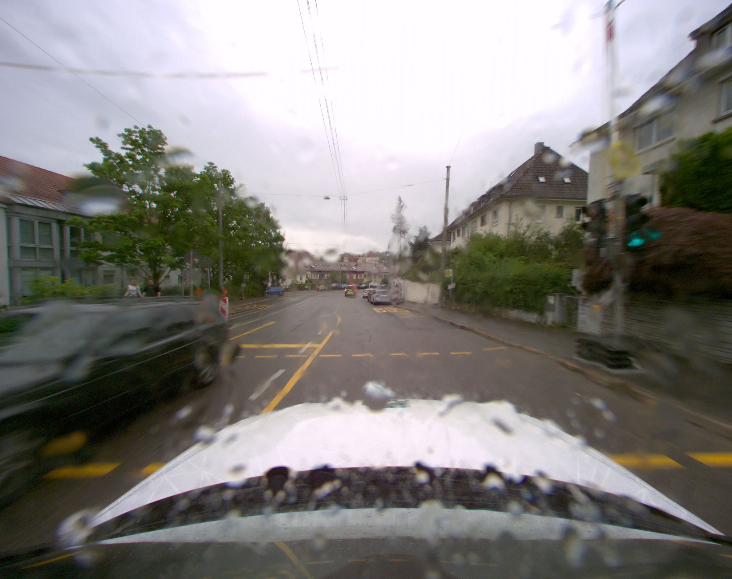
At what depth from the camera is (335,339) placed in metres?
9.42

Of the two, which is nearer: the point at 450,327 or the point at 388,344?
the point at 388,344

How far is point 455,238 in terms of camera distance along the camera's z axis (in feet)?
131

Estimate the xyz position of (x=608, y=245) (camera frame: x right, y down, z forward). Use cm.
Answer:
(428, -76, 494)

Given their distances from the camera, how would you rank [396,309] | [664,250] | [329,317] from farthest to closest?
[396,309] > [329,317] > [664,250]

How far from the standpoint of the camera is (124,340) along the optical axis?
4044 mm

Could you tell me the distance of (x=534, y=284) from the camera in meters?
10.5

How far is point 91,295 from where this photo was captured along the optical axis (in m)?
13.4

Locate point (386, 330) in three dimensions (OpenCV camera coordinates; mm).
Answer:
(828, 1546, 11266)

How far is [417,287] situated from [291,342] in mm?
21520

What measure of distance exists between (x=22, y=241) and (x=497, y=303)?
2549cm

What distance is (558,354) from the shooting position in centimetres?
584

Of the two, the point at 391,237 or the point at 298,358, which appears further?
the point at 391,237

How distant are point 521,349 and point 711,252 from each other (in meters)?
3.67

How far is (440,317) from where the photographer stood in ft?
46.4

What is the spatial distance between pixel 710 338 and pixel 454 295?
13.7 meters

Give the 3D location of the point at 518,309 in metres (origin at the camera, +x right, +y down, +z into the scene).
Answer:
(6.29, 0.80, 11.79)

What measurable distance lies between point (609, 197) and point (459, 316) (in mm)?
9546

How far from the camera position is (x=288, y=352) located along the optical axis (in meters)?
7.72

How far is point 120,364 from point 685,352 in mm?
9262

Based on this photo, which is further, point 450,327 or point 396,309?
point 396,309

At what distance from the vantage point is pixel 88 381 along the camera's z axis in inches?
114

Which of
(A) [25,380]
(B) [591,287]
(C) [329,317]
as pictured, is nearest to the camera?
(A) [25,380]
